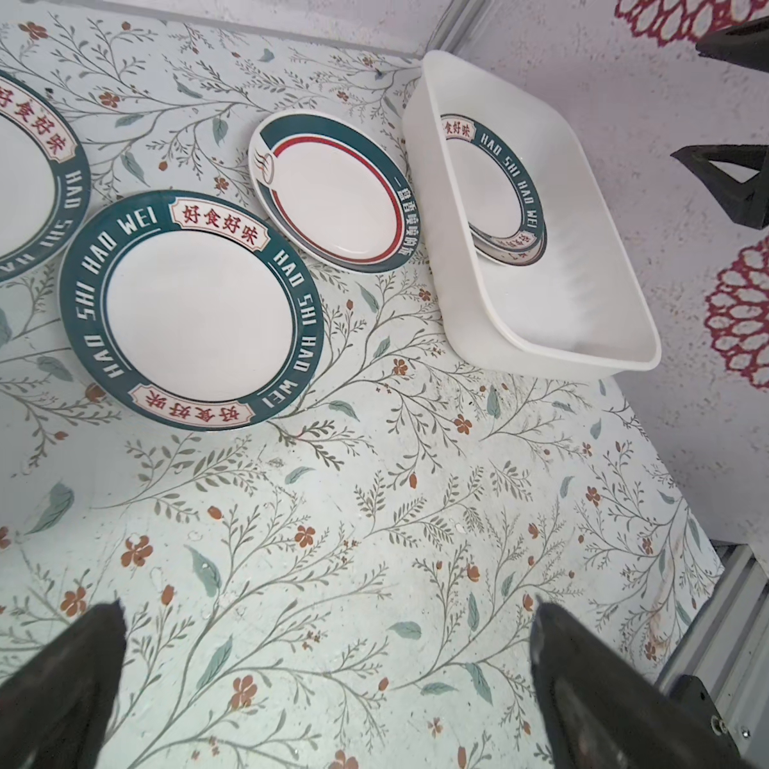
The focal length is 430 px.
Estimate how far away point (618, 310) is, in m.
0.484
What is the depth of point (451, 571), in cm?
33.3
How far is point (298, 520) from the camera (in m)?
0.295
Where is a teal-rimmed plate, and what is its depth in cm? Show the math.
Pixel: (334, 193)
Opposite edges: (258, 127), (410, 257)
Size in pixels = √((410 - 258)² + (257 - 127)²) = 200 px
Physical size ≈ 18.0 cm
Depth = focal length · physical size / size in pixels = 430 · 18.0 / 200 = 38.7 cm
